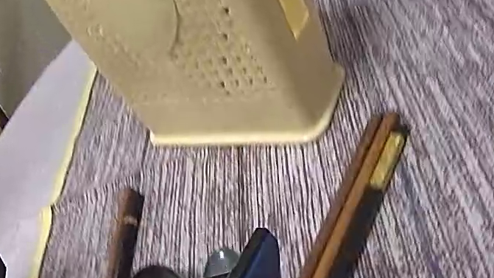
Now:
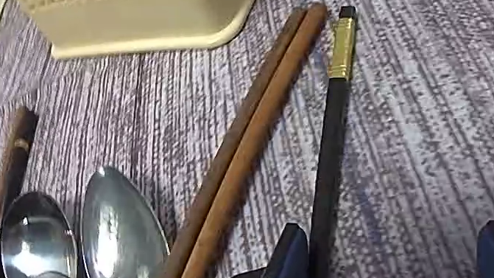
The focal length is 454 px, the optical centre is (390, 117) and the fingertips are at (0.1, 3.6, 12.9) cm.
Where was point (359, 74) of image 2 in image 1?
[430, 169]
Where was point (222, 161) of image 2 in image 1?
[320, 243]
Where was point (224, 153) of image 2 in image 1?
[322, 237]
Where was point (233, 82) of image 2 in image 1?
[325, 175]
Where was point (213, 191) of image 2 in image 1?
[313, 267]
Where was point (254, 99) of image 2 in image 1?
[344, 191]
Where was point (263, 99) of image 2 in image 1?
[352, 192]
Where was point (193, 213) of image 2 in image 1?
out of view
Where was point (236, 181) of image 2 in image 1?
[332, 258]
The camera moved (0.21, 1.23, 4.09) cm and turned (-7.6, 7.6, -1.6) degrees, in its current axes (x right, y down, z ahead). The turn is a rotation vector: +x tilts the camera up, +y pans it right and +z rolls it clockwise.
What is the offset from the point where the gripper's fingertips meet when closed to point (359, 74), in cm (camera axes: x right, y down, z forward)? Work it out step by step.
In image 1: (430, 169)
Lens distortion: small
Without the rotation = (430, 169) rotated by (7.6, -7.6, 1.6) degrees = (369, 109)
Disparity in y = 109 - 74 = 35 px
Pixels from centre = 109 - 117 = -8 px
Depth = (focal length * move down - pixels from centre * move ahead) / disparity = (454 * 1.23 - (-8) * 4.09) / 35 = (558.42 - (-32.72)) / 35 = 591.14 / 35 = 16.9 cm
Right of the camera = (x - centre x) * depth / focal length = (359 - 390) * 16.9 / 454 = -1.2 cm
Down from the camera = (y - centre y) * depth / focal length = (74 - 117) * 16.9 / 454 = -1.6 cm
Offset = (right, down, depth) - fingertips = (-1.2, -1.6, 16.9) - (0.1, 3.6, 12.9) = (-1.3, -5.2, 4.0) cm
Between the fingers? no
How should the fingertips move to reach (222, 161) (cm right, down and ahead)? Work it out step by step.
In image 1: (320, 243)
Lens distortion: too large to triangulate
Estimated depth ~ 14.7 cm
Right of the camera ~ -5.7 cm
Down from the camera ~ 1.5 cm
Offset = (right, down, depth) - fingertips = (-5.7, 1.5, 14.7) - (0.1, 3.6, 12.9) = (-5.8, -2.1, 1.8) cm
Between the fingers? no
